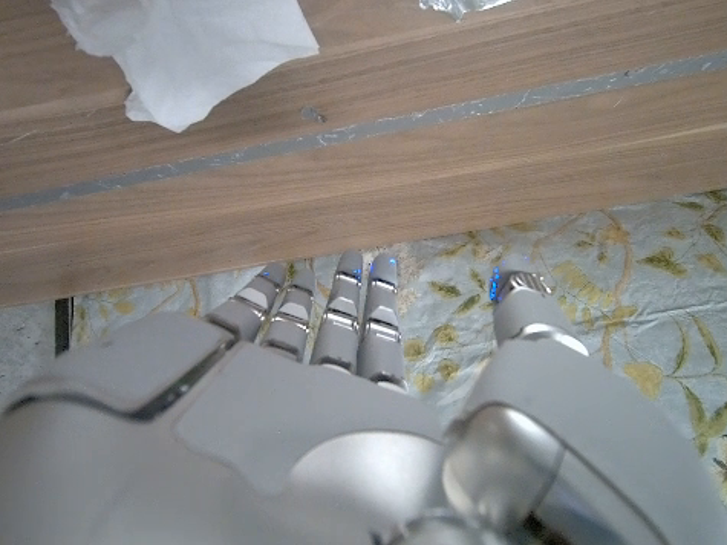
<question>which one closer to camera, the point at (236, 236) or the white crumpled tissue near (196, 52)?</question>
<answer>the white crumpled tissue near (196, 52)</answer>
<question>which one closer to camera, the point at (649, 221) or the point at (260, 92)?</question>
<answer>the point at (260, 92)</answer>
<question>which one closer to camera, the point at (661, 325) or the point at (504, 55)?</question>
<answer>the point at (504, 55)</answer>
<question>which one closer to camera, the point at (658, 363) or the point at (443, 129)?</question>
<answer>the point at (443, 129)</answer>
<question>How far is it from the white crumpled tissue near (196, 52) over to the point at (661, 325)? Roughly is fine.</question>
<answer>22 inches</answer>
